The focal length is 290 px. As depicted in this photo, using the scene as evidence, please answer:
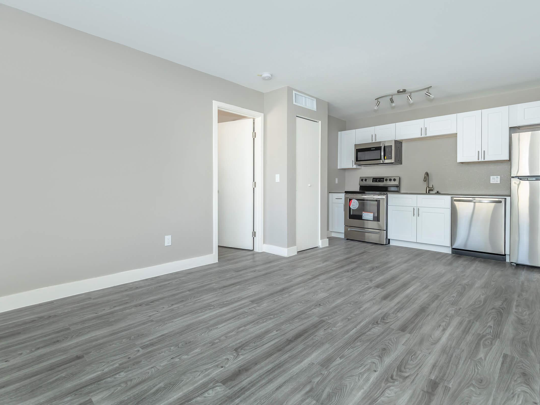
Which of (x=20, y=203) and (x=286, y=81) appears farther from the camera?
(x=286, y=81)

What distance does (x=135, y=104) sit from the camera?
3111 mm

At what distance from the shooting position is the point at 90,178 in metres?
2.83

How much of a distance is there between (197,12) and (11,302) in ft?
9.39

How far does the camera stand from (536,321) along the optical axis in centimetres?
215

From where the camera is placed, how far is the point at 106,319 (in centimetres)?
225

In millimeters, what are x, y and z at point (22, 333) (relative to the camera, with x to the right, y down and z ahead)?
(-1714, 912, 2051)

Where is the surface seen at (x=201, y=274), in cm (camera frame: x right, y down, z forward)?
(-80, 84, 339)

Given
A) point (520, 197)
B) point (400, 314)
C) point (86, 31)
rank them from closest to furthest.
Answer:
point (400, 314) < point (86, 31) < point (520, 197)

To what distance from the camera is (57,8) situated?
8.01 feet

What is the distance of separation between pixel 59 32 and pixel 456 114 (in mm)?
5250

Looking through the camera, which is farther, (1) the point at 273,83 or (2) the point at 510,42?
(1) the point at 273,83

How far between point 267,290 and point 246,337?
0.89 metres

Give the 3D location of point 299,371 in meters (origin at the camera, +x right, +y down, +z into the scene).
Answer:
(0.16, 0.94, 1.59)

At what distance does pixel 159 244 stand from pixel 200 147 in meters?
1.29

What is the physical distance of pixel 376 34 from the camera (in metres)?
2.74

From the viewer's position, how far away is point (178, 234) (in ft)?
11.5

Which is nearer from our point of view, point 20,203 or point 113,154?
point 20,203

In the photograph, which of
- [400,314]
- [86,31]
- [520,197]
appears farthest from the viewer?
[520,197]

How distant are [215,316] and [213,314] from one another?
0.15 ft

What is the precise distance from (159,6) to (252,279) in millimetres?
2681

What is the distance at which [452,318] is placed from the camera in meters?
2.22

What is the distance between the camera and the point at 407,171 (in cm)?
543
